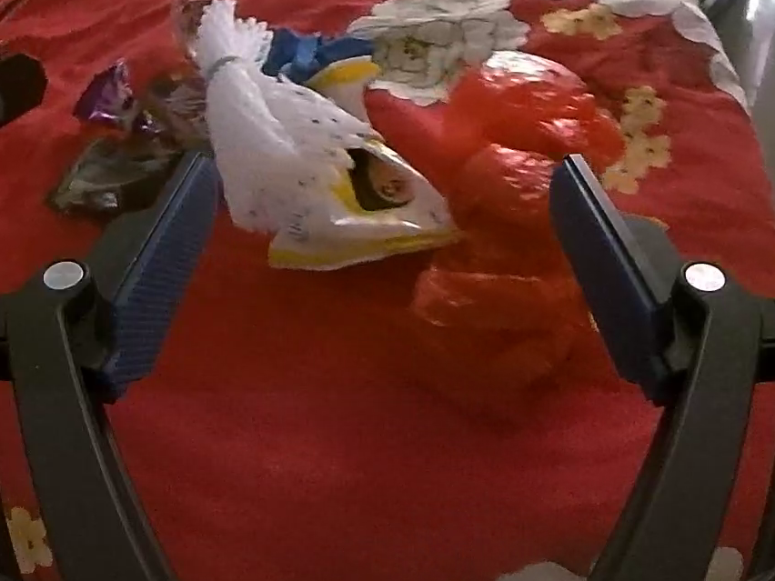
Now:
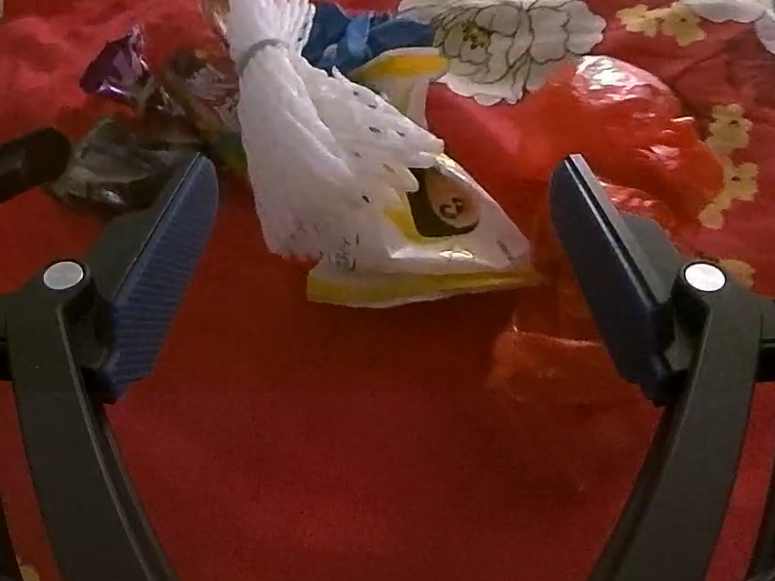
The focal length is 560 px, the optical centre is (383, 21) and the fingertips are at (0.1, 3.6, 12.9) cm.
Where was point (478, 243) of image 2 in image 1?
[412, 213]
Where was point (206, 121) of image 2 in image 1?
[183, 132]
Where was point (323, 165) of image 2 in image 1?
[276, 152]
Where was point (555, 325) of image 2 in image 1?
[467, 265]
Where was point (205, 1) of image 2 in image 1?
[178, 34]
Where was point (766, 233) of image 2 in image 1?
[680, 194]
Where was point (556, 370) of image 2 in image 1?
[468, 300]
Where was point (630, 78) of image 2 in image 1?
[536, 66]
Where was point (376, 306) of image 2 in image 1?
[326, 269]
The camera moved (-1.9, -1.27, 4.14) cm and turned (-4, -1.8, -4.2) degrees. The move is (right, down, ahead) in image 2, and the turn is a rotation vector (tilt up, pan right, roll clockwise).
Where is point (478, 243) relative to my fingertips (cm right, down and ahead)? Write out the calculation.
Match in image 1: (412, 213)
Lens distortion: too large to triangulate
Depth by eye ≈ 17.6 cm
Right of the camera ≈ 3.2 cm
Down from the camera ≈ 7.5 cm
From the fingertips = (right, down, depth) - fingertips = (3.2, 7.5, 17.6) - (0.1, 3.6, 12.9) = (3.1, 3.9, 4.7) cm
Would closing now pinch that exact spot? no
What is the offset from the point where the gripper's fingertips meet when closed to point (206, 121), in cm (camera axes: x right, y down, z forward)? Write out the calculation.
Match in image 1: (183, 132)
Lens distortion: small
With the camera's turn undone = (183, 132) rotated by (4, 1.8, 4.2) degrees = (199, 77)
Disparity in y = 77 - 121 = -44 px
Pixels from centre = 77 - 21 = 56 px
Depth = (focal length · move down - pixels from centre · move ahead) / disparity = (560 · (-1.27) - 56 · 4.14) / (-44) = (-711.2 - 231.84) / (-44) = -943.04 / (-44) = 21.4 cm
Right of the camera ≈ -7.1 cm
Down from the camera ≈ 4.0 cm
From the fingertips = (right, down, depth) - fingertips = (-7.1, 4.0, 21.4) - (0.1, 3.6, 12.9) = (-7.2, 0.4, 8.5) cm
Would closing now pinch that exact spot? no
